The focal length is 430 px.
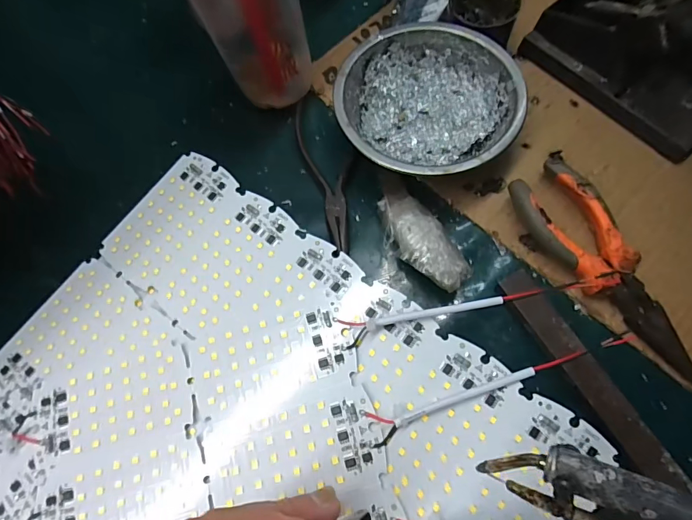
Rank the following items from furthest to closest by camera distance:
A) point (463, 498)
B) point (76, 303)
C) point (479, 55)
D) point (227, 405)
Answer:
point (479, 55), point (76, 303), point (227, 405), point (463, 498)

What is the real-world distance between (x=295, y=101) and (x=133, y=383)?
0.762ft

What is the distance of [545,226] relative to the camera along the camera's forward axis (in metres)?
0.277

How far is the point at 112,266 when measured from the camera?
266 millimetres

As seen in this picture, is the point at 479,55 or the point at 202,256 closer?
the point at 202,256

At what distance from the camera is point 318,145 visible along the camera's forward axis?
0.334m

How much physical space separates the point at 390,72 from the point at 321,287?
183mm

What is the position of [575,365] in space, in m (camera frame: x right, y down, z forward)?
(0.136, 0.062, 0.256)

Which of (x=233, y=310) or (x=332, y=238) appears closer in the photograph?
(x=233, y=310)

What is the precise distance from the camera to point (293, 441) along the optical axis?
219mm

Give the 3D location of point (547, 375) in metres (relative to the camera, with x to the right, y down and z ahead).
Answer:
(0.122, 0.070, 0.261)

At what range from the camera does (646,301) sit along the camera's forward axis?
0.860ft

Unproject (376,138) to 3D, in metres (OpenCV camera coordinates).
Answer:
(0.023, -0.090, 0.319)

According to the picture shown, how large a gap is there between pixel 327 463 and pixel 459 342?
0.300ft

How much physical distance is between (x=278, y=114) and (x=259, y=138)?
0.086 ft

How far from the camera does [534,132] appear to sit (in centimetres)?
32.4

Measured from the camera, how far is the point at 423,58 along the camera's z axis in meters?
0.330

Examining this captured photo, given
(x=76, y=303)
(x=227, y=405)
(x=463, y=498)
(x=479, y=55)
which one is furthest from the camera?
(x=479, y=55)

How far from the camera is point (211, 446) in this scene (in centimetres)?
22.4

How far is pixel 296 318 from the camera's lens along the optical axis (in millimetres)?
240

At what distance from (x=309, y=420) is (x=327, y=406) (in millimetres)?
12

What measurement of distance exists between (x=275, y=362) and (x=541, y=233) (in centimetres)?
18.6

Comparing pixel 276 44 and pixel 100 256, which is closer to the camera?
pixel 100 256
